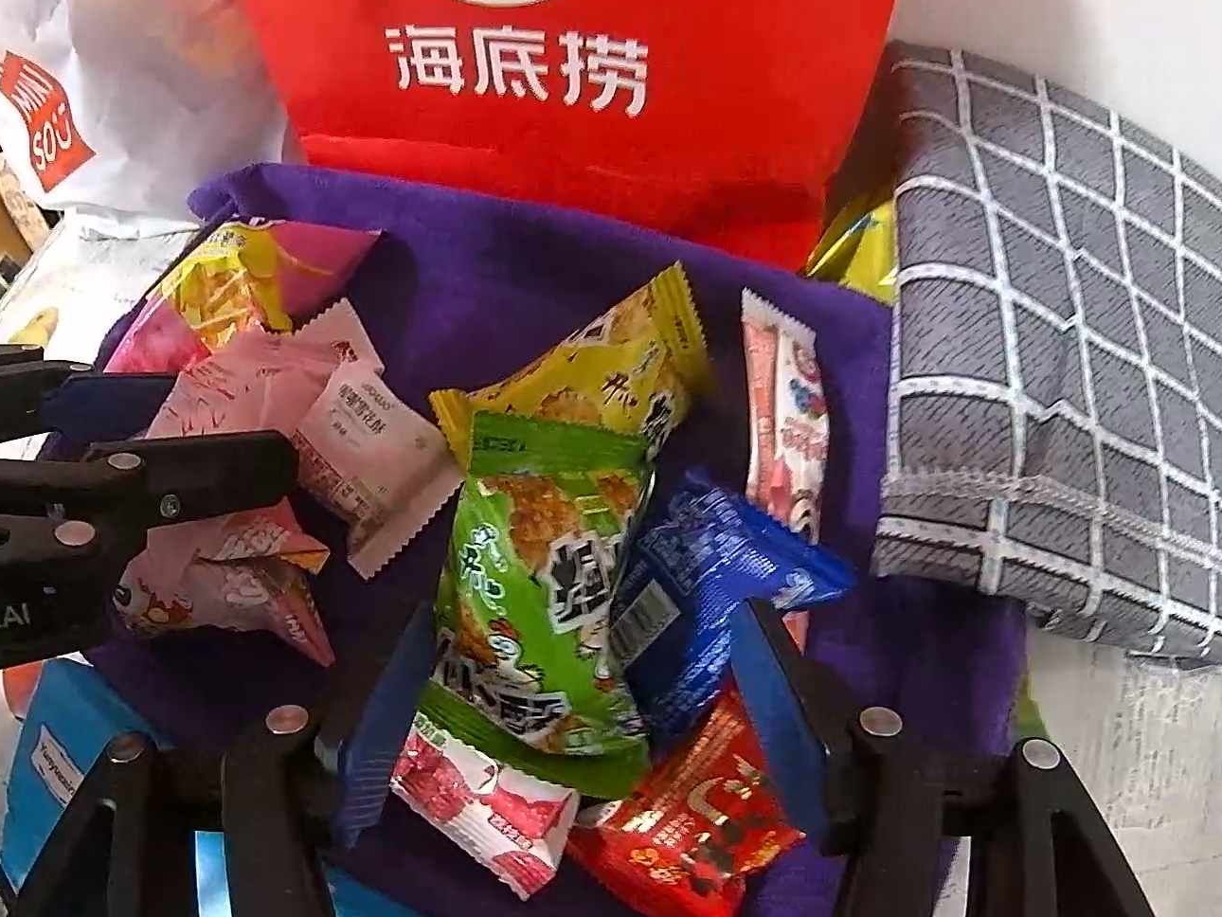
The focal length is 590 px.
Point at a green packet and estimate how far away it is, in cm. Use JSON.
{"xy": [533, 579], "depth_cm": 10.3}
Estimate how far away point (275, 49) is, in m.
0.17
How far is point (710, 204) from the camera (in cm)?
18.2
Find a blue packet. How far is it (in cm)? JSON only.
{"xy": [695, 579], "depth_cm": 13.4}
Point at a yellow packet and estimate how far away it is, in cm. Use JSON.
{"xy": [601, 370], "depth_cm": 14.0}
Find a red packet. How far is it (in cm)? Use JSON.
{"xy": [686, 835], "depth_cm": 11.8}
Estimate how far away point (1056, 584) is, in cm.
11.7
